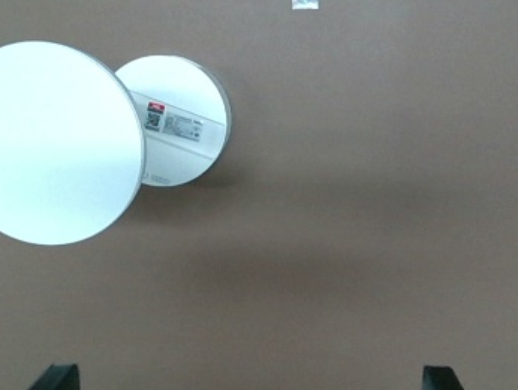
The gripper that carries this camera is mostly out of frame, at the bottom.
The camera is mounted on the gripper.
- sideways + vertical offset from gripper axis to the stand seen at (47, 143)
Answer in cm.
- The alignment correction needed for the stand seen at (47, 143) in the gripper's frame is 12.7 centimetres to the left and 5.7 centimetres up.
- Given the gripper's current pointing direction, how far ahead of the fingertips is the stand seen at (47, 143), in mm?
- Counting only the direction the gripper points, the stand seen at (47, 143) is ahead of the jaw tips by 168 millimetres.
